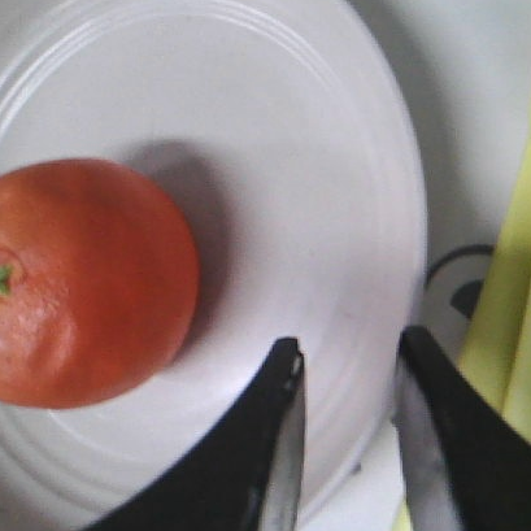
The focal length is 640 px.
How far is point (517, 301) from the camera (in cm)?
15.9
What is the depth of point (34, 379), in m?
0.16
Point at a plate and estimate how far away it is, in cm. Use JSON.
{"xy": [173, 47], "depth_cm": 21.8}
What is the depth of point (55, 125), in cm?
23.3
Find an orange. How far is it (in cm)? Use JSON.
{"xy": [66, 261], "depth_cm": 15.4}
